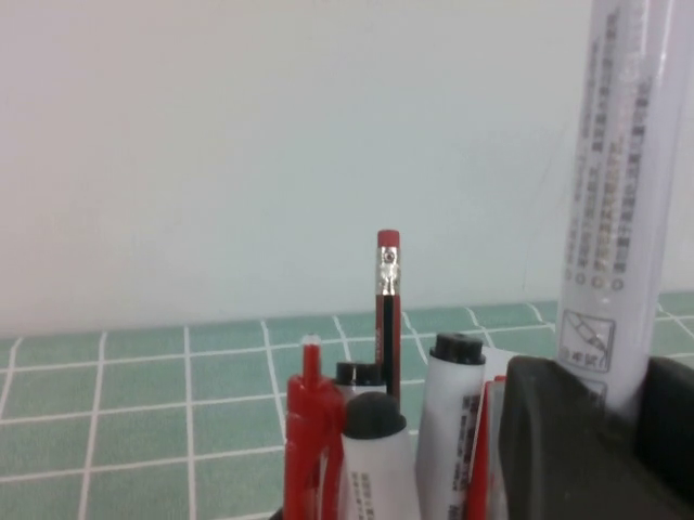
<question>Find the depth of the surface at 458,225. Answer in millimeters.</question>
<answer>467 millimeters from the camera.</answer>
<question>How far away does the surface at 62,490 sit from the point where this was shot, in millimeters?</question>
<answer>Around 319 millimeters.</answer>
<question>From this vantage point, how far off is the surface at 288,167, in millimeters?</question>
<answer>Close to 416 millimeters.</answer>
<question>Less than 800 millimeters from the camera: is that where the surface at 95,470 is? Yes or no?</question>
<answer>yes</answer>
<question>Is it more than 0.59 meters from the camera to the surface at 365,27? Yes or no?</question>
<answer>no</answer>
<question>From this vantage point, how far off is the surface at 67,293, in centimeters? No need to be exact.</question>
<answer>That's 42 centimeters.</answer>
